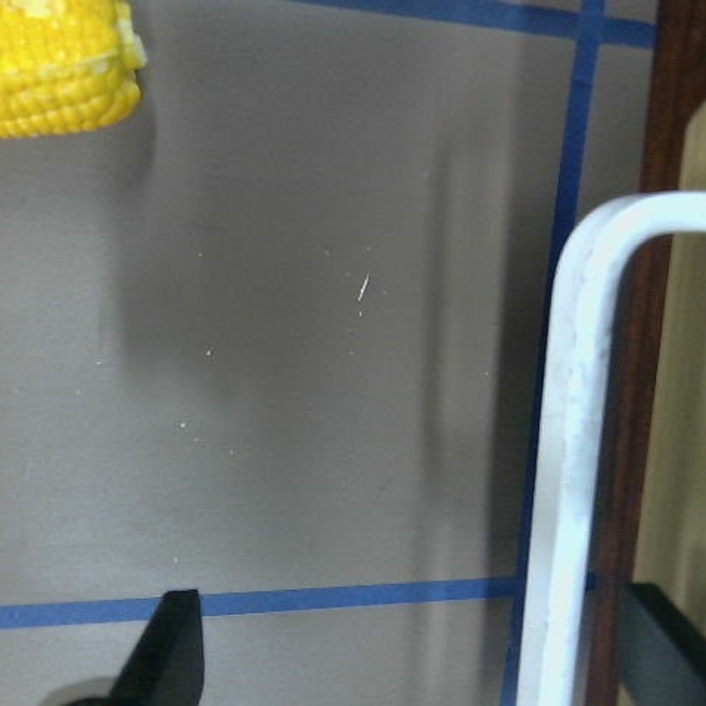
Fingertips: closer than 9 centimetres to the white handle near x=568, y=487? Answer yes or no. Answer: yes
